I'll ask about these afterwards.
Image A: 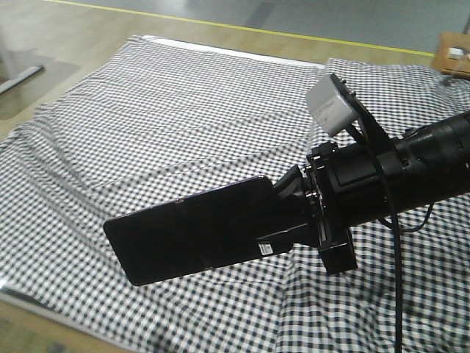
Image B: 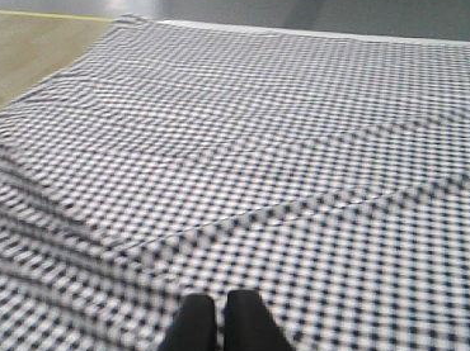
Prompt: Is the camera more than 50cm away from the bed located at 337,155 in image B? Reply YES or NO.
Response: YES

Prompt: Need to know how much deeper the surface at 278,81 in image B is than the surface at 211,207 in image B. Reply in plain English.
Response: Something like 45.2cm.

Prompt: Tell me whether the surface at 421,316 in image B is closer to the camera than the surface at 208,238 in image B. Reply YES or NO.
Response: YES

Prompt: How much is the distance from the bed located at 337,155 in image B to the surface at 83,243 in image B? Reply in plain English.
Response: I get 46.5cm.

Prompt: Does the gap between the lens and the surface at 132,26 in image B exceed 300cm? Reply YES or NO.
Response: NO

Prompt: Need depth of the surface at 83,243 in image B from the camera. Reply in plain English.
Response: 84.7cm.

